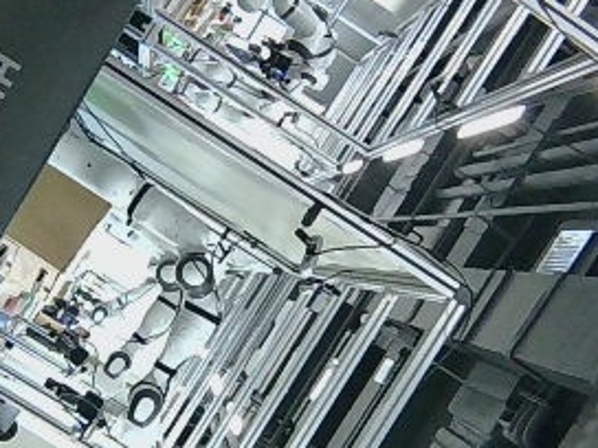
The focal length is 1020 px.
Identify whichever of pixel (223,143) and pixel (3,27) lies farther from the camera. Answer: pixel (223,143)
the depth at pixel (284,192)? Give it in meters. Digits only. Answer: 2.284
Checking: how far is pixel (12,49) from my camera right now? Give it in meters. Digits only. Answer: 0.638
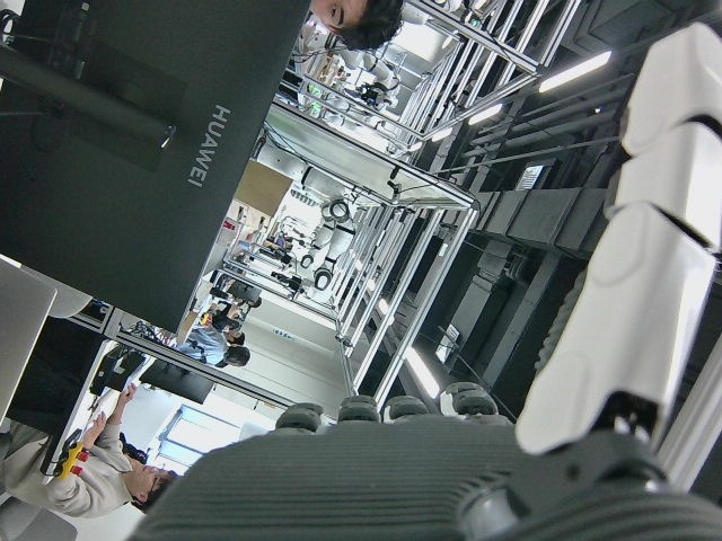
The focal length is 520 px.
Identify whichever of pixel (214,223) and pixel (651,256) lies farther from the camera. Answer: pixel (214,223)
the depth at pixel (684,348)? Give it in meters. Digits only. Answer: 0.106
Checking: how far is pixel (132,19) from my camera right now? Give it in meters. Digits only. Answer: 0.632
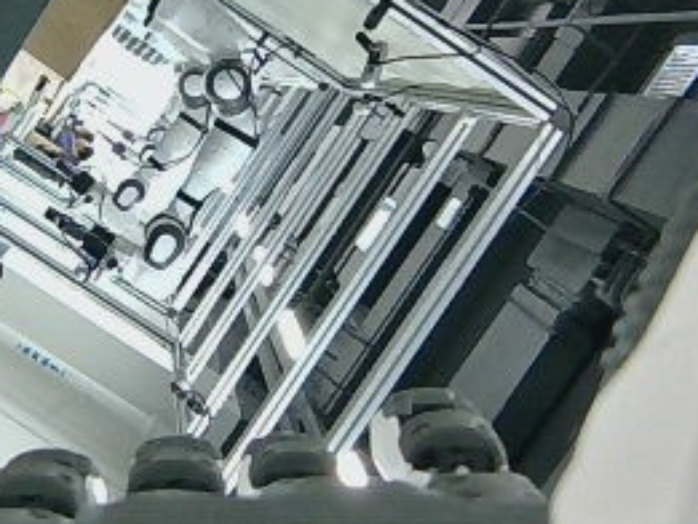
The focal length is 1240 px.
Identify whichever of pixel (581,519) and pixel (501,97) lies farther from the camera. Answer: pixel (501,97)
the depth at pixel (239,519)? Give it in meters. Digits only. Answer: 0.195
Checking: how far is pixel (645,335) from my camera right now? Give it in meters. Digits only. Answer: 0.181
